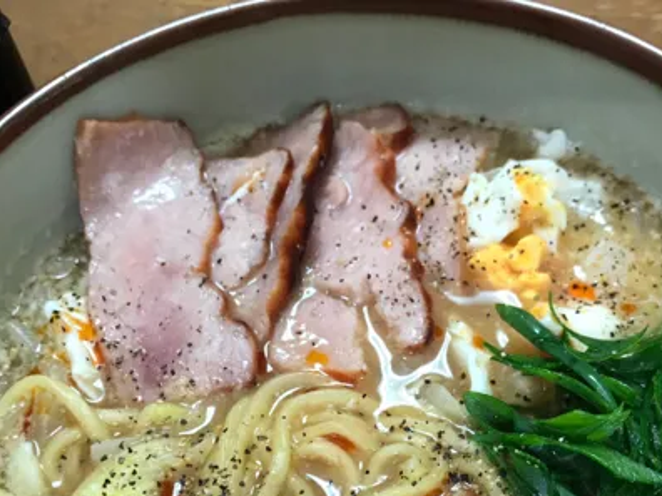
<question>What depth would a depth sensor at the camera report for the pink meat slice at [156, 263] in inches? Just the number.</question>
<answer>11.9</answer>
<question>Let me know the depth of the point at [343, 221]. I need it in inches. Just the number.</question>
<answer>12.2</answer>
<question>Looking at this photo, what's the depth of the point at [77, 94] in inches? Just the number.</question>
<answer>11.7</answer>
